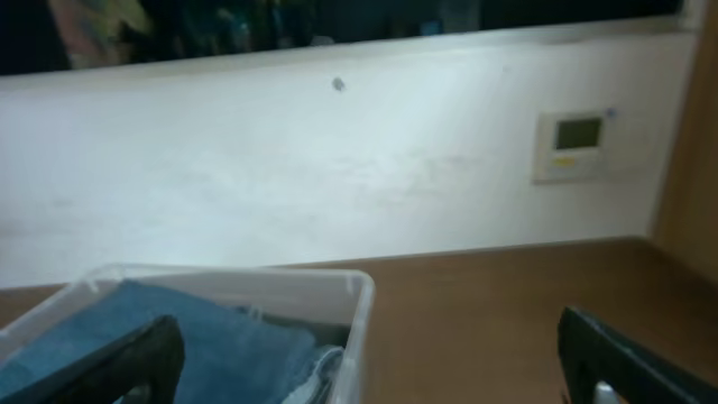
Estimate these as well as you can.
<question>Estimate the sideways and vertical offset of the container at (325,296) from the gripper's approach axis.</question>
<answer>left 39 mm, down 224 mm</answer>
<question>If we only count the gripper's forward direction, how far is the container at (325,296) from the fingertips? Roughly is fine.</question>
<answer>approximately 289 mm</answer>
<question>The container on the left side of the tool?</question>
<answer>yes</answer>
